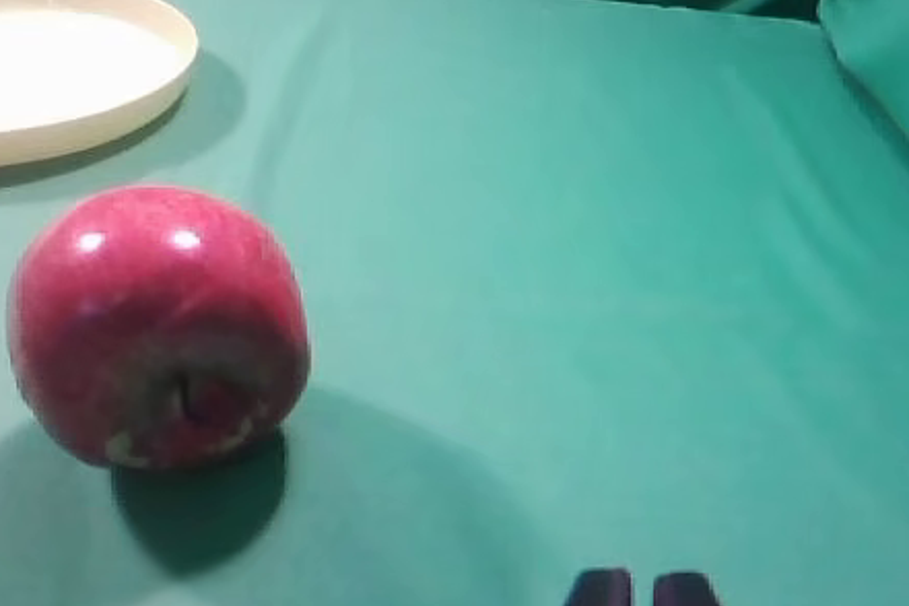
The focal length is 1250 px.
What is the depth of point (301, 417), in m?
0.328
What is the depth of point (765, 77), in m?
0.569
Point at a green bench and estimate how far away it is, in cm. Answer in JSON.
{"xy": [658, 293], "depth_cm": 40.7}
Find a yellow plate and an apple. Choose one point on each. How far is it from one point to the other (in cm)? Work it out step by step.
Yellow plate: pixel (71, 66), depth ≈ 48.0 cm
Apple: pixel (159, 326), depth ≈ 25.4 cm
Gap across the image ≈ 16.1 cm
Depth gap = 48.0 - 25.4 = 22.6 cm
Total distance = √(gap across the image² + depth gap²) = √(16.1² + 22.6²) = 27.7 cm
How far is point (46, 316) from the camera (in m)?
0.250
